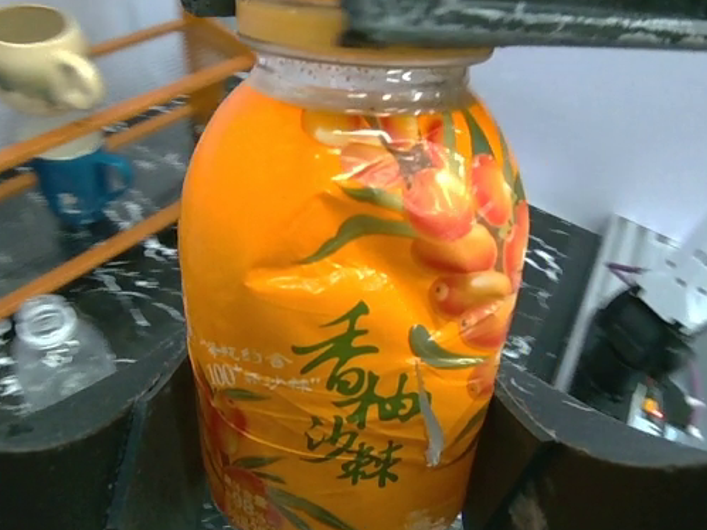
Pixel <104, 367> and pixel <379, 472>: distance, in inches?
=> Roughly 14.2 in.
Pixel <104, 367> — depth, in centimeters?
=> Roughly 40.2 cm.
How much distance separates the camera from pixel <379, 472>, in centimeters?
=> Roughly 9.5 cm.
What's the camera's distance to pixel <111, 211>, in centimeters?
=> Roughly 70.0 cm.
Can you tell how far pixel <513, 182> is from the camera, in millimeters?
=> Roughly 89 mm.
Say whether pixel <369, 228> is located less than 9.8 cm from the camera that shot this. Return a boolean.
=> True
